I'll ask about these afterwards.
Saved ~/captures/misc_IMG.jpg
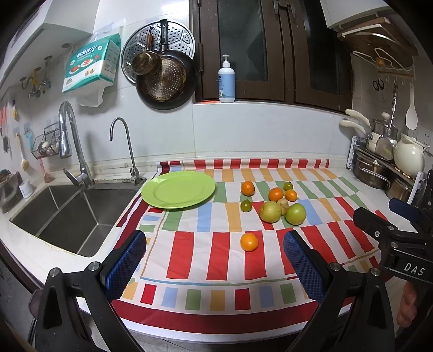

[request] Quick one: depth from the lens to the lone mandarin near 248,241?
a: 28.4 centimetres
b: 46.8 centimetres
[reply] a
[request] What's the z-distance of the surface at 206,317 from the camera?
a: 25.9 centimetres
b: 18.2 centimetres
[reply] b
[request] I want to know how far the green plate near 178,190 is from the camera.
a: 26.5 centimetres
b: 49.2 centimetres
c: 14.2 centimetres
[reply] b
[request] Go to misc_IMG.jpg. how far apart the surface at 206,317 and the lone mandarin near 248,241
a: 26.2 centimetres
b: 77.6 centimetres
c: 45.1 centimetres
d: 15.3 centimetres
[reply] d
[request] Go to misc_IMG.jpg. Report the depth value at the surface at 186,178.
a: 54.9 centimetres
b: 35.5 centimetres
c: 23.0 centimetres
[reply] a
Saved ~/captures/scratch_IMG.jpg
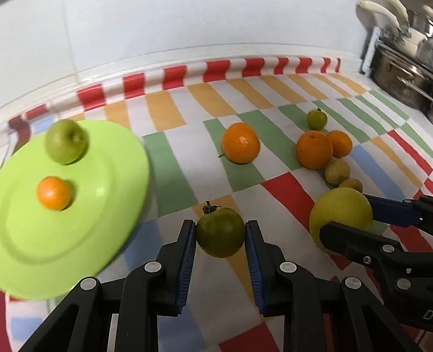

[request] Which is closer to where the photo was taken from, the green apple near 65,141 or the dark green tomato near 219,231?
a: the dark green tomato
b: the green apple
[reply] a
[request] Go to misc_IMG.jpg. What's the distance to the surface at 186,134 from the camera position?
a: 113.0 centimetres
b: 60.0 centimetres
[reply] b
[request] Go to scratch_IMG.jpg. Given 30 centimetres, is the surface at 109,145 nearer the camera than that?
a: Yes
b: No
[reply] a
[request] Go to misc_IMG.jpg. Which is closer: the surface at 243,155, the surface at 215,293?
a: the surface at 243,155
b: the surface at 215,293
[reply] b
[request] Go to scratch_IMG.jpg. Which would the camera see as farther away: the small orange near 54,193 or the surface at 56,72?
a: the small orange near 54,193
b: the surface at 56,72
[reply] b
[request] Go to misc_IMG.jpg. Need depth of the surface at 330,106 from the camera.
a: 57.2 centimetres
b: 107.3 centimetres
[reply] a
